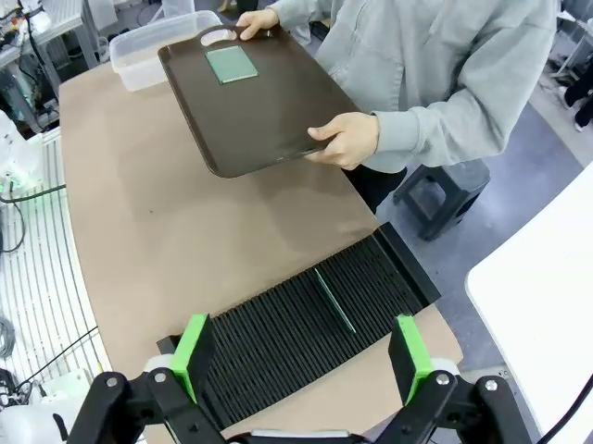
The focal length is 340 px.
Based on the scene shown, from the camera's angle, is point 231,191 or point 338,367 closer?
point 338,367

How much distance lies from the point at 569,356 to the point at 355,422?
0.563 metres

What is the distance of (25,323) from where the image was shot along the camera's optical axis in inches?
24.52

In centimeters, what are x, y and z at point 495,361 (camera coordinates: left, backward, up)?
(-100.7, -137.5, -66.3)

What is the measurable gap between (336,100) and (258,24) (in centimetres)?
26.8

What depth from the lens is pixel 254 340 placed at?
1.769 ft

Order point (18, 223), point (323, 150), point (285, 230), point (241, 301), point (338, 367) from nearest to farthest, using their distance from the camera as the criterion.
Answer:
point (323, 150)
point (338, 367)
point (241, 301)
point (285, 230)
point (18, 223)

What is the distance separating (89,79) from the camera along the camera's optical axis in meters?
0.807

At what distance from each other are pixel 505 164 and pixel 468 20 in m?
1.926

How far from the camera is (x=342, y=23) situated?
1.899 ft

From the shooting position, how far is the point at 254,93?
575 millimetres

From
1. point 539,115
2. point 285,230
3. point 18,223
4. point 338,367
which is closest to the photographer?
point 338,367

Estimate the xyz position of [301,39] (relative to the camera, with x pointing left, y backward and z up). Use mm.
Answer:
(-40, -2140, 1392)

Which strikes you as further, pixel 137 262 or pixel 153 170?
pixel 153 170

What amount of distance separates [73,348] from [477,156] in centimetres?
94.6

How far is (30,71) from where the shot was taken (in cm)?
149.9

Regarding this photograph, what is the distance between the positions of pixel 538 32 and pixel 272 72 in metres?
0.500

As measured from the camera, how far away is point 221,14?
7.836 ft

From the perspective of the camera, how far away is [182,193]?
2.189ft

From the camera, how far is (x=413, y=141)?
499 mm

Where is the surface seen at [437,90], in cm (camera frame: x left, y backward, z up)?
(-26.0, -53.3, 25.8)

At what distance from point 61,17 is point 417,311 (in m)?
2.152
